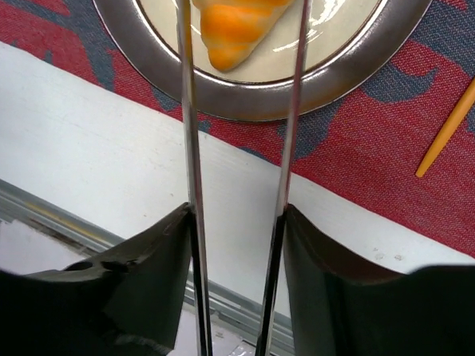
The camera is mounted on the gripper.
Question: What forward distance along the tool axis separates the fingertips from the croissant? Use a full sentence.
Answer: The forward distance from the fingertips along the gripper's axis to the croissant is 10.3 centimeters.

Question: How far ahead of your fingertips is the round metal plate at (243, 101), counting only the way the gripper faces? Use a full sentence.
Answer: Projected onto the approach axis, the distance from the fingertips to the round metal plate comes to 9.5 centimeters.

